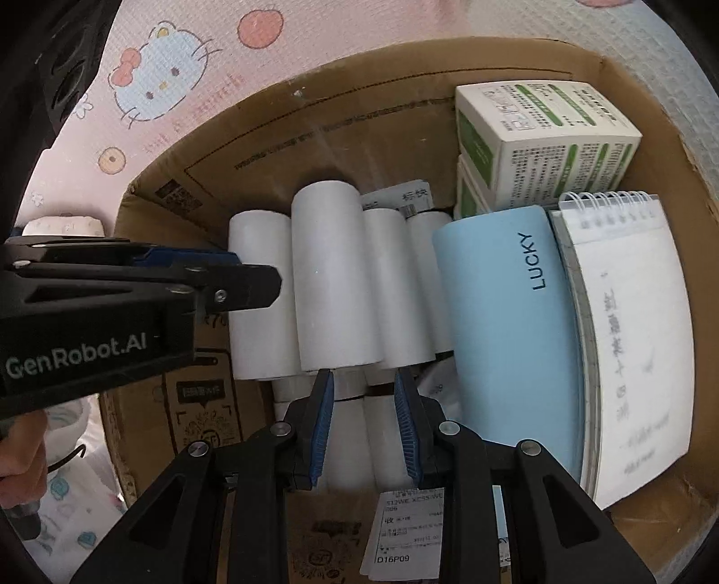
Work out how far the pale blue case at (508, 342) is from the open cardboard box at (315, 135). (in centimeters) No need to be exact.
14 cm.

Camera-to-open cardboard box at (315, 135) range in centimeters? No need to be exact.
13 cm.

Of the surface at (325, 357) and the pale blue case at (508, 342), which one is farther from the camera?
The surface at (325, 357).

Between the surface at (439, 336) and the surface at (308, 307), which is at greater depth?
The surface at (439, 336).

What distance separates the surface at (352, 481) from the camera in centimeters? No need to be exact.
19 cm.

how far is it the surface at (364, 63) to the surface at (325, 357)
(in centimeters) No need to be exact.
14 cm.

